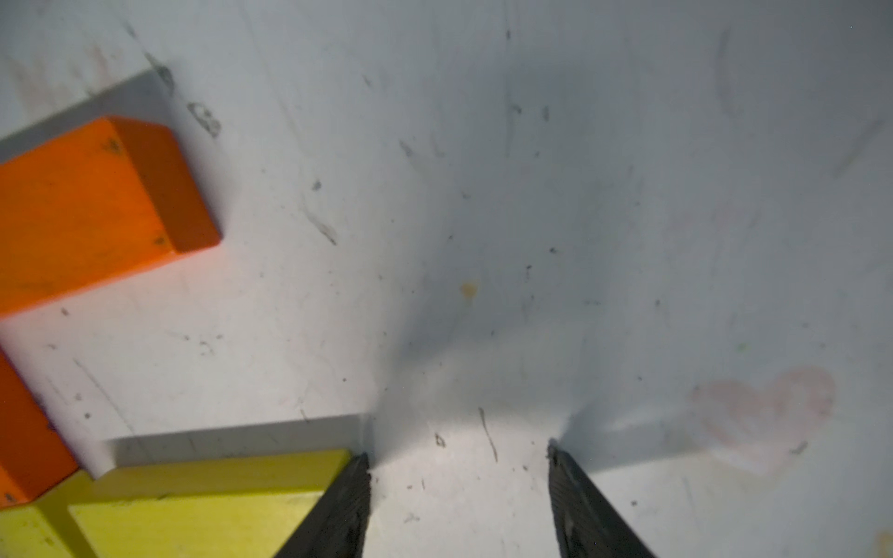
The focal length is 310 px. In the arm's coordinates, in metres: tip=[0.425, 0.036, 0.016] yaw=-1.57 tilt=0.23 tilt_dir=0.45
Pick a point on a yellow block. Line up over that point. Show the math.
Yellow block: at (224, 508)
Going straight down, the gripper lands at: (454, 458)
Offset right in the image: about -0.069 m
Offset up in the image: about -0.011 m
Image right, in the arm's axes = (cos(yaw), sin(yaw)) = (cos(-1.57), sin(-1.57)) = (0.001, -1.000)
Image up, in the arm's axes = (-sin(yaw), cos(yaw)) = (1.000, 0.001)
Move = offset right * image right + offset up * image up = -0.069 * (0.001, -1.000) + (-0.011) * (1.000, 0.001) = (-0.011, 0.069) m
Target = tip + move = (0.425, 0.036) + (-0.011, 0.069) = (0.414, 0.105) m
Length of the move = sqrt((-0.011)^2 + 0.069^2) = 0.070 m
Lined up before moving (within 0.02 m)? 0.070 >= 0.02, so no
